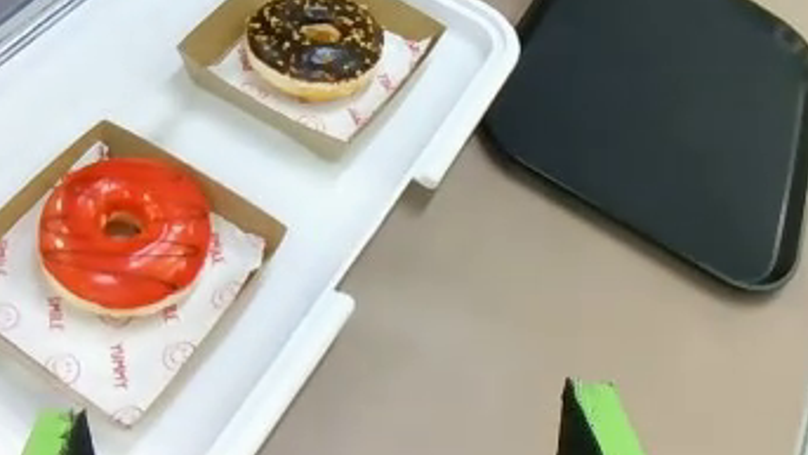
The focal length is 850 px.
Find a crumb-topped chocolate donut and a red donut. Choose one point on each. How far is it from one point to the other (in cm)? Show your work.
Crumb-topped chocolate donut: pixel (314, 43), depth ≈ 56.3 cm
Red donut: pixel (126, 220), depth ≈ 46.1 cm
Difference in the image plane ≈ 15.6 cm
Depth difference = 56.3 - 46.1 = 10.2 cm
Straight-line distance = sqrt(difference in the image plane^2 + depth difference^2) = sqrt(15.6^2 + 10.2^2) = 18.6 cm
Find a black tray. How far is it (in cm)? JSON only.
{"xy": [660, 100], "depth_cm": 62.8}
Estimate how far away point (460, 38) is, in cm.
62.1
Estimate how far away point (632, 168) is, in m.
0.58
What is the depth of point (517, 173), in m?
0.56
